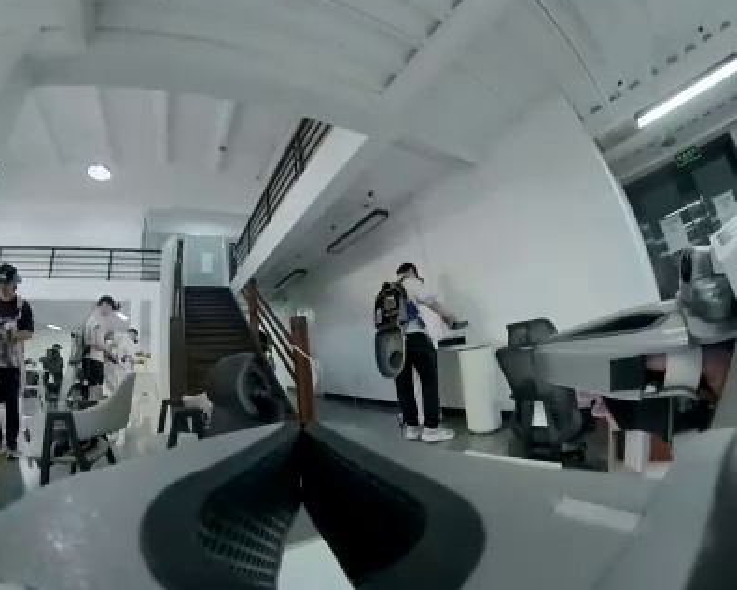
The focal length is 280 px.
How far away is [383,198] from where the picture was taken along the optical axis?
11.267 ft

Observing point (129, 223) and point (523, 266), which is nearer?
point (523, 266)

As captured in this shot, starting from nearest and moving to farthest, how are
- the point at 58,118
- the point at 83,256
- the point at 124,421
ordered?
the point at 124,421
the point at 58,118
the point at 83,256

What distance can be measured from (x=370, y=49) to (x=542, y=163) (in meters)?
1.697

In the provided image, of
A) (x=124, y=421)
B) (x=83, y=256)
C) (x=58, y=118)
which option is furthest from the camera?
(x=83, y=256)

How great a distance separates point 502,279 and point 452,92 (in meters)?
1.656

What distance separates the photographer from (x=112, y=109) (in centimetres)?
207.9

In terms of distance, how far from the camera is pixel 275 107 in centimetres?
150.8

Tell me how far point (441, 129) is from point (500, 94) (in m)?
0.603

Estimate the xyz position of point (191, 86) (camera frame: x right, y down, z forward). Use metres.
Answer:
(-0.938, -1.210, 1.148)

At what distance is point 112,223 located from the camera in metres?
3.758

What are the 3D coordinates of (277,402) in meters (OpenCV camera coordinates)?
(-0.217, 0.272, 0.649)

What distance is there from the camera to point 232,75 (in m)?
1.190

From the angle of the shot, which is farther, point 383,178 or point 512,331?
point 383,178

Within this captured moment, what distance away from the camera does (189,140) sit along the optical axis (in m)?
3.025

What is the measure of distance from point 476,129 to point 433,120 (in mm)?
507

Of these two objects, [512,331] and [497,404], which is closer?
[512,331]

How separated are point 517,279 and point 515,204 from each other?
0.664 meters

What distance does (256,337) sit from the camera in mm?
4207

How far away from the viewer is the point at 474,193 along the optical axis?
2.794m

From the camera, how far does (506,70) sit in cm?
180.7

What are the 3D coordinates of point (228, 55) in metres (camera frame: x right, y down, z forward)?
(-0.722, -1.409, 1.171)

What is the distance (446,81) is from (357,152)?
898 millimetres
